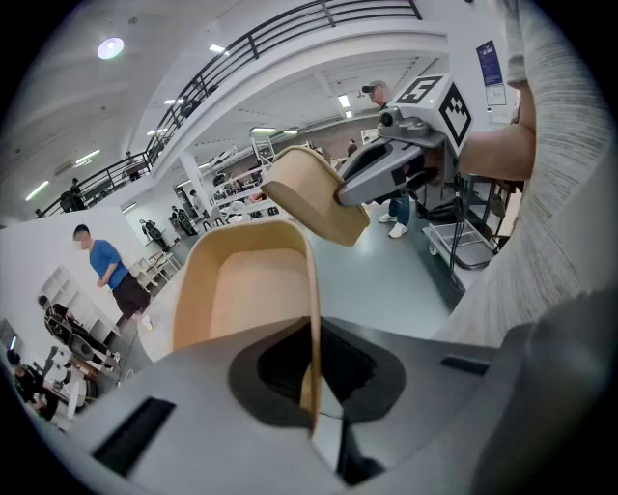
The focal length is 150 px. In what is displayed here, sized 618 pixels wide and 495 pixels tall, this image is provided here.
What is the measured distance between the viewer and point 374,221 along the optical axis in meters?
2.10

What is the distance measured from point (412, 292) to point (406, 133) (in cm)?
129.9

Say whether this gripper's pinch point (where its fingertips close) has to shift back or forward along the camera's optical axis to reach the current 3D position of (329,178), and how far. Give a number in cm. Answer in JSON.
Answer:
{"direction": "forward", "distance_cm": 4.6}

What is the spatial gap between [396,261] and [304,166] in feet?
5.03

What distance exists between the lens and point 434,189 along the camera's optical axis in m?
0.15

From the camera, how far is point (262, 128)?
3.40 m

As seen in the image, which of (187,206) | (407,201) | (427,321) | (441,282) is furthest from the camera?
(187,206)

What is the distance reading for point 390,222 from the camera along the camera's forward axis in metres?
1.96

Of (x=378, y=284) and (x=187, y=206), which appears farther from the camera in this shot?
(x=187, y=206)

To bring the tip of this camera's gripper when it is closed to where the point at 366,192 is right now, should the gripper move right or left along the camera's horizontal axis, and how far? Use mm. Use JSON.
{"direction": "right", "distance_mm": 55}

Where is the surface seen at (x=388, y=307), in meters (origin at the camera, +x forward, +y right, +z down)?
(1.026, 0.623, 0.483)

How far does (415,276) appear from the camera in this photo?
1.15 metres

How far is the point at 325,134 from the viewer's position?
18.089 ft

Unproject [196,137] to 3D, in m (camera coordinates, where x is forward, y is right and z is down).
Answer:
(2.133, -2.346, -2.264)

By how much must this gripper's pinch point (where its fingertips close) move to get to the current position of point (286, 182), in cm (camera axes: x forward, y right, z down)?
(2.9, -3.2, -11.9)

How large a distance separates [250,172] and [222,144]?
306.8cm

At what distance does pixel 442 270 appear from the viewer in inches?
42.90

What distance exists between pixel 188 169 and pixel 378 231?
4279mm

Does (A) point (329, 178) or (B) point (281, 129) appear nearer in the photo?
(A) point (329, 178)

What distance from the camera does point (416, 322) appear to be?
85.5cm

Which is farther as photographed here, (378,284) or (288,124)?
(288,124)

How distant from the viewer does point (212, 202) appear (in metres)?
3.39

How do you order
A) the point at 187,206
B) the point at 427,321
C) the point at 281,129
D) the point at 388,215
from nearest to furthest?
1. the point at 427,321
2. the point at 388,215
3. the point at 281,129
4. the point at 187,206

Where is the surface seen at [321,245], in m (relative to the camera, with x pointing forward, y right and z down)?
(1.970, 0.151, -0.026)

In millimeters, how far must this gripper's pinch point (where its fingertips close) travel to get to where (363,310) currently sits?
1151

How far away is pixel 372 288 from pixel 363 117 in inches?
270.36

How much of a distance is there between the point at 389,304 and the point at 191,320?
4.133 feet
